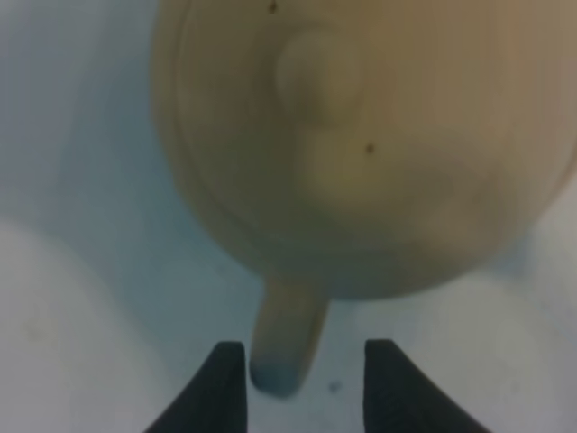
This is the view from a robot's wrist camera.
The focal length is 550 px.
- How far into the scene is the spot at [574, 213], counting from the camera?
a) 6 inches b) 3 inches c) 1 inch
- a)
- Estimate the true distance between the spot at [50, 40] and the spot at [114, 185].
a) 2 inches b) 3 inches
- a)
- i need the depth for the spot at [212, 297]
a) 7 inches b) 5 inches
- a)
